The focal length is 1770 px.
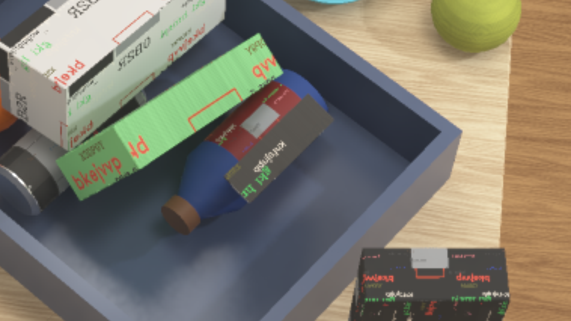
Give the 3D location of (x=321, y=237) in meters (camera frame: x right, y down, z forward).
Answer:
(0.029, 0.061, 1.402)

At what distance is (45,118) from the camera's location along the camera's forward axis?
4.392 ft

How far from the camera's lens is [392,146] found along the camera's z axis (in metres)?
1.44

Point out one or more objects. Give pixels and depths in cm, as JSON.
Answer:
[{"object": "box", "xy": [277, 148], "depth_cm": 128.5}]

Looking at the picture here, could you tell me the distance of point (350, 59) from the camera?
55.16 inches

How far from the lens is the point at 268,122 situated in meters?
1.38

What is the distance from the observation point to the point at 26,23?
1.33 metres

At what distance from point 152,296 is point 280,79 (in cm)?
20.1

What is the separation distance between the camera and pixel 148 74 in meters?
1.39

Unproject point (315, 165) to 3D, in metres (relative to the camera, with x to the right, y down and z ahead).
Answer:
(0.024, 0.004, 1.435)

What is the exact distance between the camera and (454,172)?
4.730ft

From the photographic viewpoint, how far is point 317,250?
1396 millimetres
